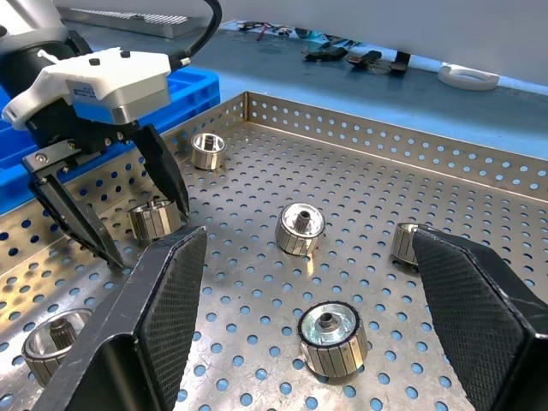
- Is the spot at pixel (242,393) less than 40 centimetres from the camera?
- yes
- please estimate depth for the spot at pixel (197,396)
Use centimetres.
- around 17.0 centimetres
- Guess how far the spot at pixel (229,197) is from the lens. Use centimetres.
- around 30.4 centimetres
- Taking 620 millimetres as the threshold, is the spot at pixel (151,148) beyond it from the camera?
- no
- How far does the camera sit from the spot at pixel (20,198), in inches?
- around 9.0 inches
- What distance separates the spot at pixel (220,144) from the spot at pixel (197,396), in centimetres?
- around 23.5 centimetres
